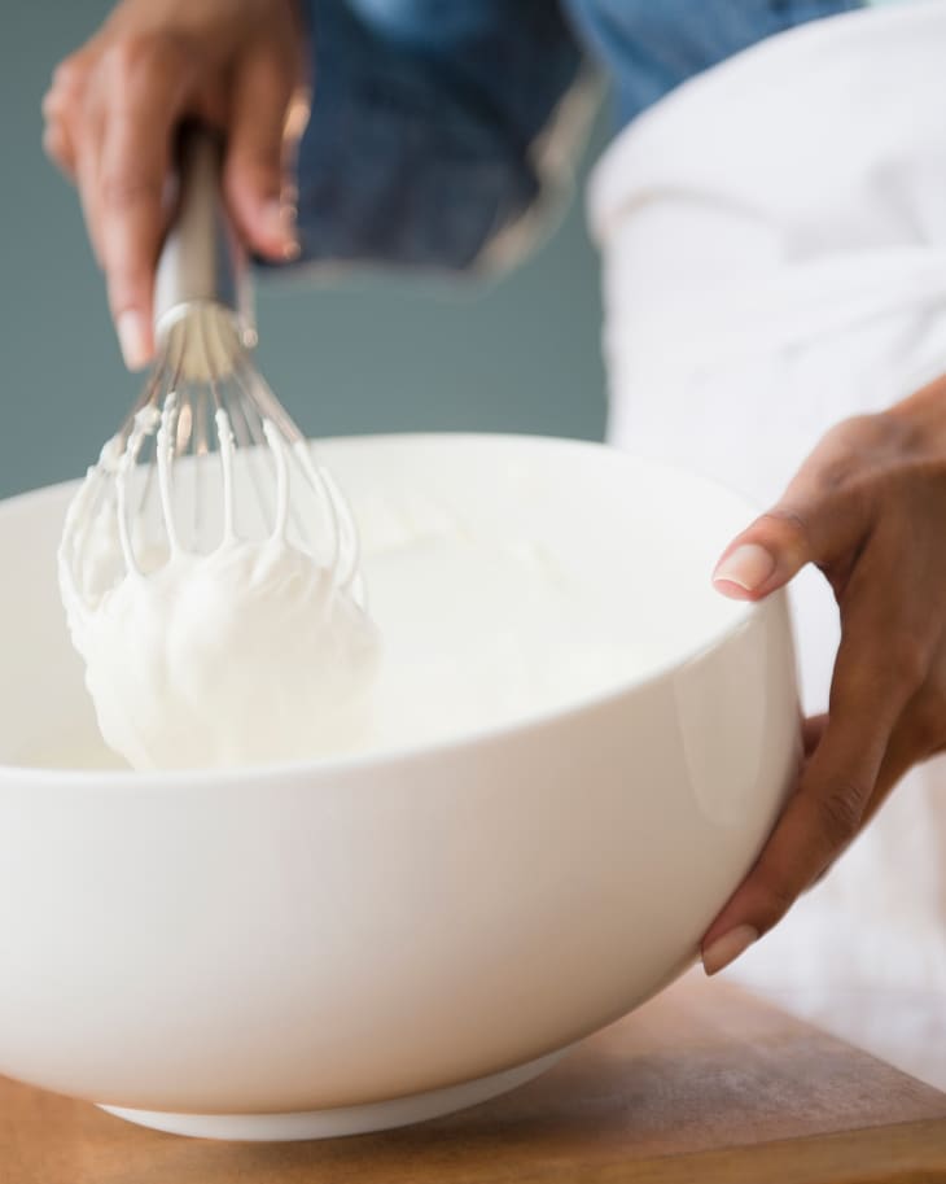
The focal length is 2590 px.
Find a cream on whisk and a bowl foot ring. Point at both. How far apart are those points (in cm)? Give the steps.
Cream on whisk: pixel (210, 621), depth ≈ 64.3 cm
Bowl foot ring: pixel (341, 1115), depth ≈ 60.5 cm
Difference in the image plane ≈ 12.0 cm
Depth difference = 64.3 - 60.5 = 3.8 cm
Total distance = √(difference in the image plane² + depth difference²) = √(12.0² + 3.8²) = 12.6 cm
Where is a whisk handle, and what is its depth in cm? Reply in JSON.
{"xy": [198, 240], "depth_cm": 80.3}
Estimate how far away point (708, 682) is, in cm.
57.6
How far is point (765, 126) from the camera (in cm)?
82.5
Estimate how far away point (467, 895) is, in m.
0.56
